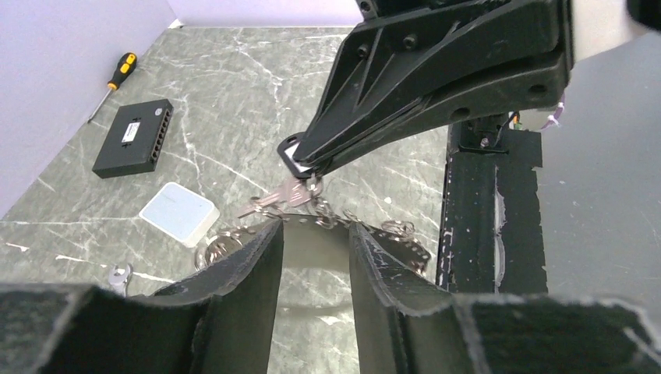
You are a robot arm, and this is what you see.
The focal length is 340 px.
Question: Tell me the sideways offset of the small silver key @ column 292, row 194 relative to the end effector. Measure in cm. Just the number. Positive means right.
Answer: -1.3

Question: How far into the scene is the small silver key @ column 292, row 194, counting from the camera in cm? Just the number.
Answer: 17.0

